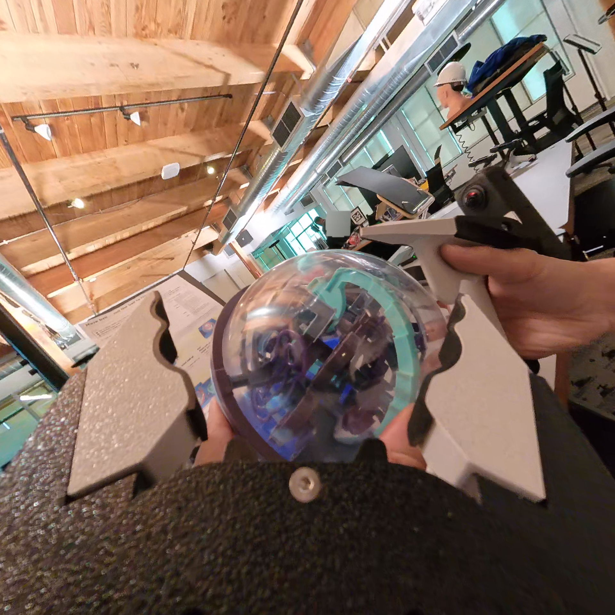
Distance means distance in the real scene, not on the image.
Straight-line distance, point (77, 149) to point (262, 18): two hundred fifty-five centimetres.
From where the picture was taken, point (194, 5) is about two hundred thirty-seven centimetres away.
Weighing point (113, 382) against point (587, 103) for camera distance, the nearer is point (113, 382).
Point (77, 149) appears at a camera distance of two hundred eighty-nine centimetres.
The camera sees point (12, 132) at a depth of two hundred thirty-three centimetres.
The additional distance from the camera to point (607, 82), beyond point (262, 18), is ninety-six centimetres.
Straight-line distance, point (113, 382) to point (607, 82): six hundred eighty-six centimetres.
